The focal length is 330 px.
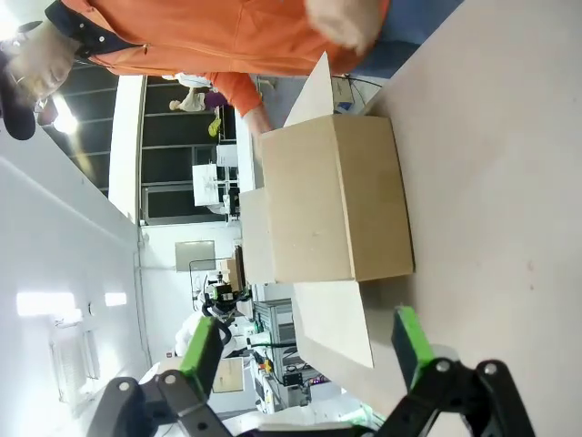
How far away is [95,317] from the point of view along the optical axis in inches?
121.12

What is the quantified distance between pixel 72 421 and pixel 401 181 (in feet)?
10.495

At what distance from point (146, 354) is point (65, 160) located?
3.494 meters

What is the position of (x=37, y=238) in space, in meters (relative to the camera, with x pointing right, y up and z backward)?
(-2.049, -0.108, -2.109)

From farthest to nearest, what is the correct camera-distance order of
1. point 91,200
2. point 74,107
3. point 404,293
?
point 74,107 > point 91,200 > point 404,293

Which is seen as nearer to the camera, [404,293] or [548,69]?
[548,69]

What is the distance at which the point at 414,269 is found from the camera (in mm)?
464

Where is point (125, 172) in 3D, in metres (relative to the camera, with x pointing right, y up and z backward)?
(-2.714, 0.862, -4.866)

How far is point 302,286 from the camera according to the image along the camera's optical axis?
27.61 inches

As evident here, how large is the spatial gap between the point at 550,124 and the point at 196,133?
5.863 m

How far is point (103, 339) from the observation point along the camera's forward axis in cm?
319.4

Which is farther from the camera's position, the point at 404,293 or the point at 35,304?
the point at 35,304

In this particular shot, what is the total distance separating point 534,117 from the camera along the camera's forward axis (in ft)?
0.801

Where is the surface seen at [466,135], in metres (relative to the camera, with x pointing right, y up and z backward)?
(0.205, 0.106, -0.340)

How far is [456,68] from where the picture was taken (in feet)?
1.104

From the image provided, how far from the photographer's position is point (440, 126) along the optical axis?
38.2 centimetres

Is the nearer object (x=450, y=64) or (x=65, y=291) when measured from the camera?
(x=450, y=64)

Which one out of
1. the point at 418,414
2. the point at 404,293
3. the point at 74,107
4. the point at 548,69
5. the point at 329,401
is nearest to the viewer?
the point at 418,414

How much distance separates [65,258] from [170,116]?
11.874 ft

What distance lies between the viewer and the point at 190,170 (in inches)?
215.42

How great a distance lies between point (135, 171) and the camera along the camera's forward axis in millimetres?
4909

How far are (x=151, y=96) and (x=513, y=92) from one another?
6160 mm

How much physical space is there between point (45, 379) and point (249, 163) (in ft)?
7.556
